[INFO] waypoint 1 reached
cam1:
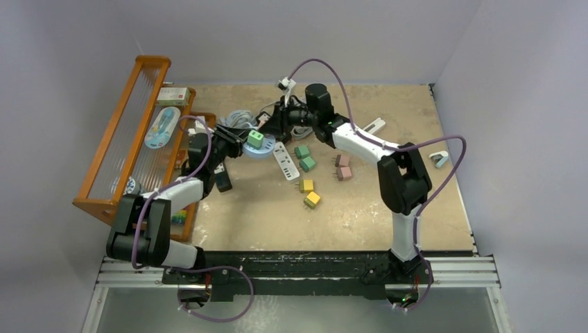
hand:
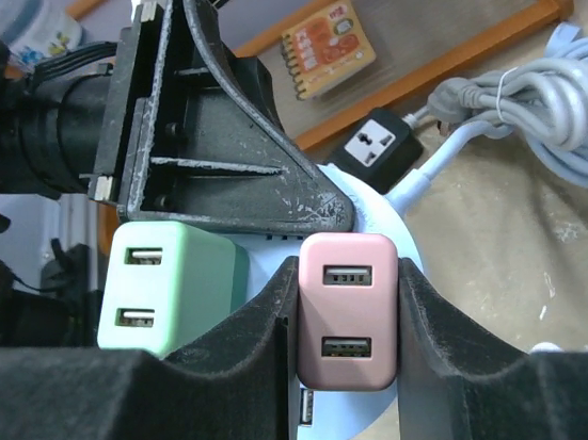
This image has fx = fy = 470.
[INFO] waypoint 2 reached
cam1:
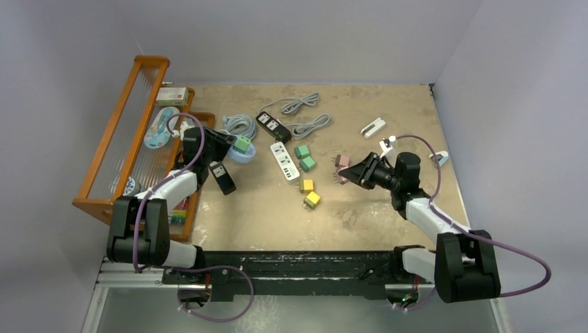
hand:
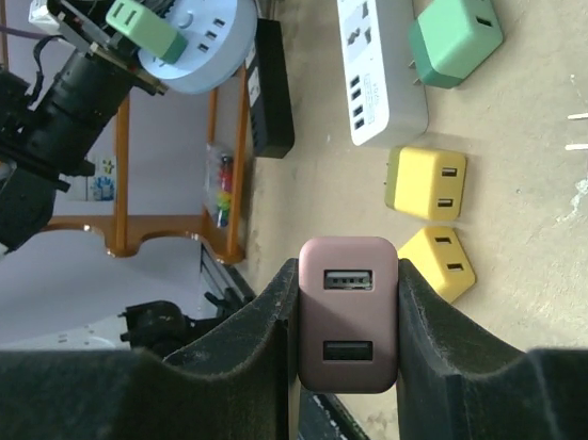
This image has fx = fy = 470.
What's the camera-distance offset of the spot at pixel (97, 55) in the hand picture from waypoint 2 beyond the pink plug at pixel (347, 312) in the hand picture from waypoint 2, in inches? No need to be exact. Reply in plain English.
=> About 12 in further away.
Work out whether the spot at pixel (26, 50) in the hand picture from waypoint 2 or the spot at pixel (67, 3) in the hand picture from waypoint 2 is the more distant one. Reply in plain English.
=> Farther: the spot at pixel (26, 50) in the hand picture from waypoint 2
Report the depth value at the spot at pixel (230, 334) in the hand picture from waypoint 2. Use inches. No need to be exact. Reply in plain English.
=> Approximately 3 in.
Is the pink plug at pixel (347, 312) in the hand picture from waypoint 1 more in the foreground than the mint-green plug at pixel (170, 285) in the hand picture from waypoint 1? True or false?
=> True.
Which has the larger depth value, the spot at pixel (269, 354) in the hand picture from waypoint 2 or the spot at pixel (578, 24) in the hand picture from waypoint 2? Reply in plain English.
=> The farther one is the spot at pixel (578, 24) in the hand picture from waypoint 2.
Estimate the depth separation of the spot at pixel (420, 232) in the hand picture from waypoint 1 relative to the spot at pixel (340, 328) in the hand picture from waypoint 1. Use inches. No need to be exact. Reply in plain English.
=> By about 10 in.
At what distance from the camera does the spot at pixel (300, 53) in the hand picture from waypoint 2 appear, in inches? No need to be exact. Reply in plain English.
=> Estimated at 19 in.
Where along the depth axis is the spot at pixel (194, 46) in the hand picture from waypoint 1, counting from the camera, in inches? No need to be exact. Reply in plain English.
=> Close to 8 in.
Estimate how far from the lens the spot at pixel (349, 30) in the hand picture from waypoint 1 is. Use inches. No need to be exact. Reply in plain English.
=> 18 in or so.
